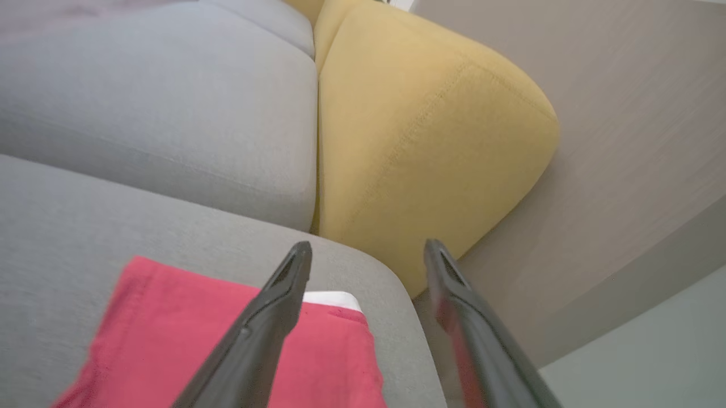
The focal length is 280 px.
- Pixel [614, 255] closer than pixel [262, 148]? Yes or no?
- Yes.
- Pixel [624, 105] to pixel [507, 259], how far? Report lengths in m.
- 0.315 m.
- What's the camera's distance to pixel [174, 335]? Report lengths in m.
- 0.163 m.
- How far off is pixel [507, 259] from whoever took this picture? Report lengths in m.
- 0.536 m.
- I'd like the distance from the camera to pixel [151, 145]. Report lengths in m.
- 0.398 m.
